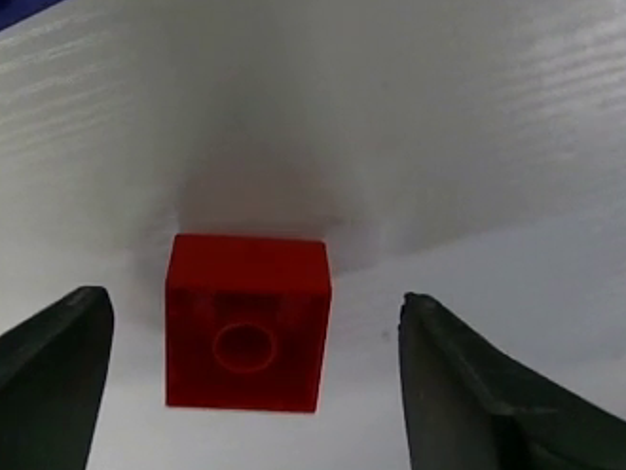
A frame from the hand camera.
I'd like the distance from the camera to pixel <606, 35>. 0.141 m.
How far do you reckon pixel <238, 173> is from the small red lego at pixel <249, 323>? 0.030 m.
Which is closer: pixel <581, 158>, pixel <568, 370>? Pixel <581, 158>.
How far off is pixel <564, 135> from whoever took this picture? 0.151 m.
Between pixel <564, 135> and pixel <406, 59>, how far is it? 0.036 m.
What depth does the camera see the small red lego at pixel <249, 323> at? 0.145 m.
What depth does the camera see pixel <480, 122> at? 0.149 m.
